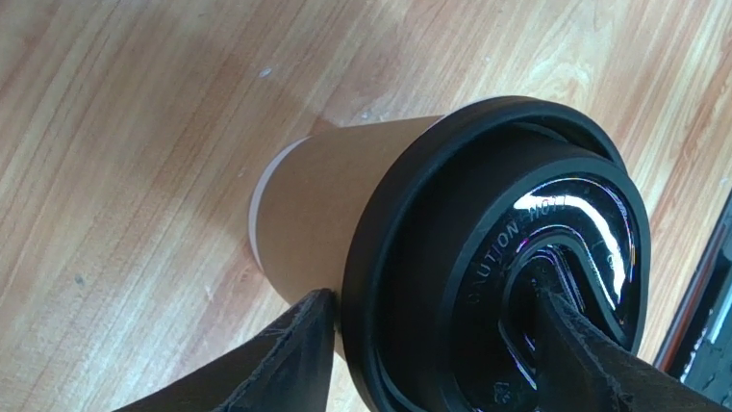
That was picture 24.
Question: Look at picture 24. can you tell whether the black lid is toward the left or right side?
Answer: right

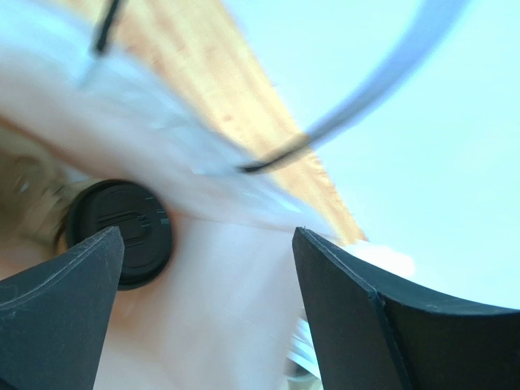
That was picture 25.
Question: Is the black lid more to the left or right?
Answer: left

